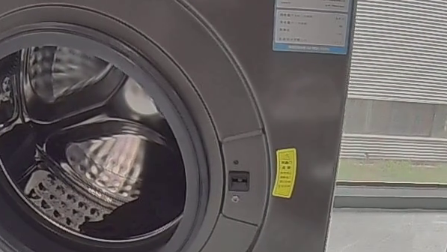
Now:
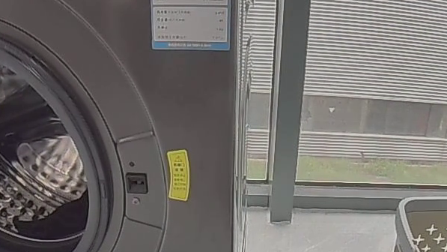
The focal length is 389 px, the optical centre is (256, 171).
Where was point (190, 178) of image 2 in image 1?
[296, 176]
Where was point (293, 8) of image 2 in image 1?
hidden
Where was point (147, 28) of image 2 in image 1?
[269, 30]
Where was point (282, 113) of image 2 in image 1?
hidden
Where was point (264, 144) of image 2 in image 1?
hidden
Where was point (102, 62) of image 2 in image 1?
[217, 61]
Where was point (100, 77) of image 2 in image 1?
[213, 76]
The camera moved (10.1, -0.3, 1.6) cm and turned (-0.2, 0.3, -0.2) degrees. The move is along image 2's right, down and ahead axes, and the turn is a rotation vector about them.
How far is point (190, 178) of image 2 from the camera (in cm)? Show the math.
In image 1: (296, 176)
Lens distortion: small
Without the rotation = (296, 176) rotated by (0.2, -0.3, 0.2) degrees = (294, 175)
Disparity in x = 294 - 190 = 104 px
Pixels from centre = 294 - 256 = 38 px
Depth = (focal length × move right - pixels from centre × move ahead) / disparity = (389 × 10.1 - 38 × 1.6) / 104 = (3928.9 - 60.8) / 104 = 3868.1 / 104 = 37.2 cm
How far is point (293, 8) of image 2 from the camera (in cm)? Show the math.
In image 1: hidden, so can't triangulate
Depth by eye ≈ 89.1 cm
